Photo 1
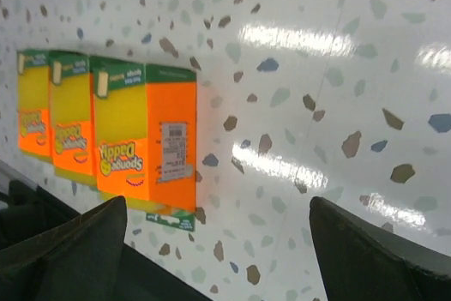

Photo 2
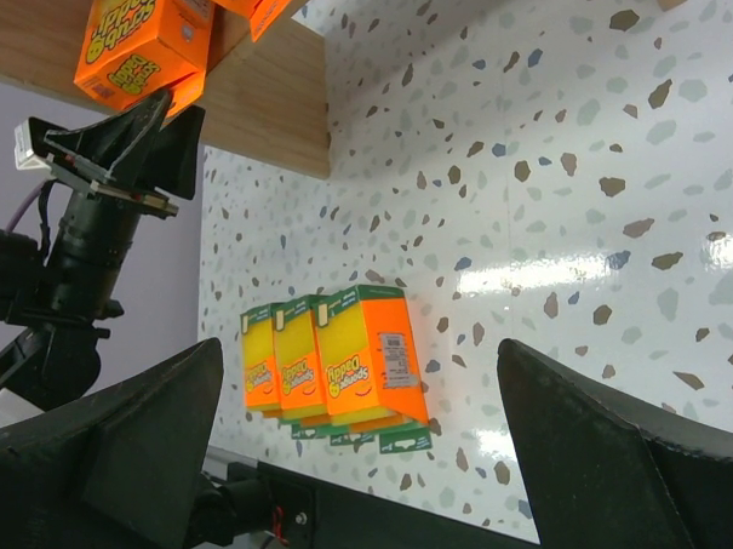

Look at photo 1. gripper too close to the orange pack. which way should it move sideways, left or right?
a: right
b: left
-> a
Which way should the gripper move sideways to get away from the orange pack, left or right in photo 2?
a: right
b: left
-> a
